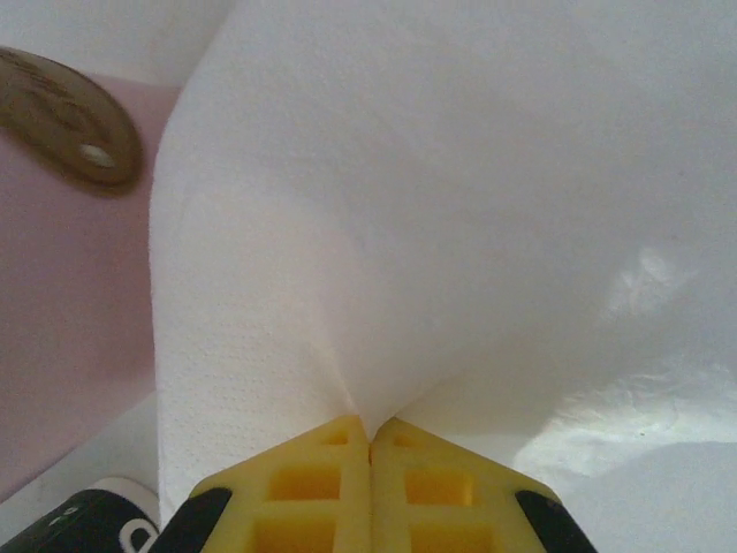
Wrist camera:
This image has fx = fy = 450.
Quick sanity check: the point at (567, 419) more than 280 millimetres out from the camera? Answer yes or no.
No
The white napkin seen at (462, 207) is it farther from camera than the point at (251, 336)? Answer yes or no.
Yes
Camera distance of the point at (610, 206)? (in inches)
5 inches
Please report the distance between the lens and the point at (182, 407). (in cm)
10 centimetres
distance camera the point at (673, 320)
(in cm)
12 centimetres
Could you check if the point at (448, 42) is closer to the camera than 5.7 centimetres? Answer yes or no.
No
